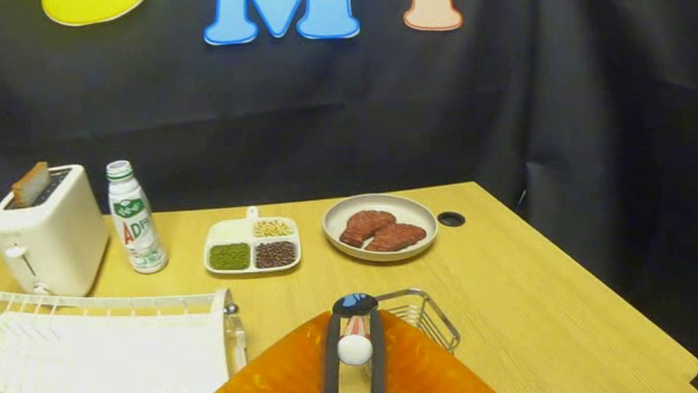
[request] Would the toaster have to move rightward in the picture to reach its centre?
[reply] Yes.
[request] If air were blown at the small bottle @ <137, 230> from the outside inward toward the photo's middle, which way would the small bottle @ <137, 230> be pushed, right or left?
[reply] Right.
